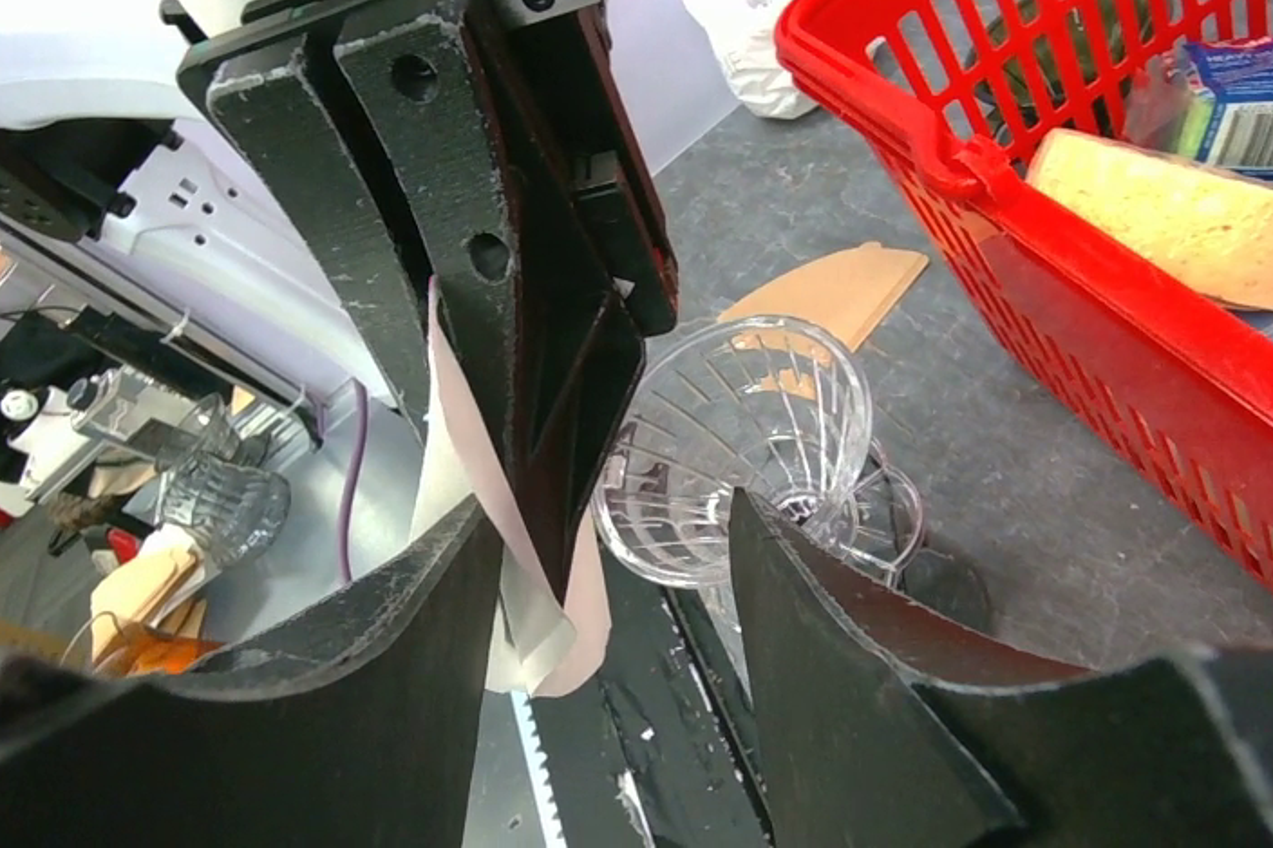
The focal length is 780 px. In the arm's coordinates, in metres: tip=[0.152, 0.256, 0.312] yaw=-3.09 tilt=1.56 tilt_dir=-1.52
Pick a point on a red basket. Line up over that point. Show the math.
Red basket: at (1263, 427)
Where the gripper would land: (973, 805)
Offset right in the image ~ 0.116 m
Offset up in the image ~ 0.019 m
Image right, in the arm's axes = (cos(yaw), sin(yaw)) = (cos(-3.09), sin(-3.09)) = (-0.999, -0.052)
Image up, in the arm's axes = (-sin(yaw), cos(yaw)) = (0.052, -0.999)
Move = offset right * image right + offset up * image up = 0.116 * (-0.999, -0.052) + 0.019 * (0.052, -0.999) = (-0.115, -0.025) m
Goal = tip + move = (0.152, 0.256) + (-0.115, -0.025) = (0.037, 0.231) m
Distance to move = sqrt((-0.115)**2 + (-0.025)**2) = 0.118 m
Lined up before the move (within 0.02 m)? 0.118 >= 0.02, so no
